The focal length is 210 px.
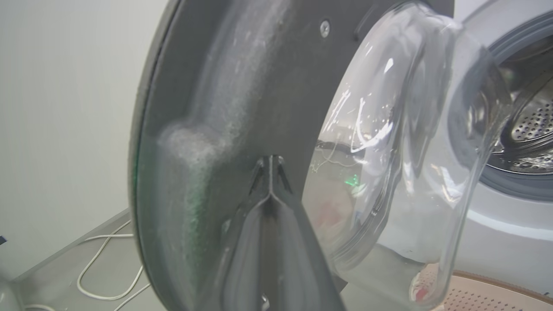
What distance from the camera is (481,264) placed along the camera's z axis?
1.562ft

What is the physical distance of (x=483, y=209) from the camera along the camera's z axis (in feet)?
1.439

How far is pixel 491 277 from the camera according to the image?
0.473 m

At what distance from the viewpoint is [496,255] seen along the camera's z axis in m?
0.448

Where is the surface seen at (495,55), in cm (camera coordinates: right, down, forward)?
(37.4, -16.0, 33.5)

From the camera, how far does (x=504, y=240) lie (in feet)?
1.398

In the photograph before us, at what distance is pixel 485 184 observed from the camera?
16.62 inches

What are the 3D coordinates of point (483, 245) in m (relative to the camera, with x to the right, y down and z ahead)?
(0.475, 0.220, 0.455)

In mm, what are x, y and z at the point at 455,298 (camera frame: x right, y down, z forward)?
(407, 338, 450)

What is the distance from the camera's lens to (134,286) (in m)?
0.618

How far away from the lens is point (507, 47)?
32.3 cm

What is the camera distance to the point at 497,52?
333mm
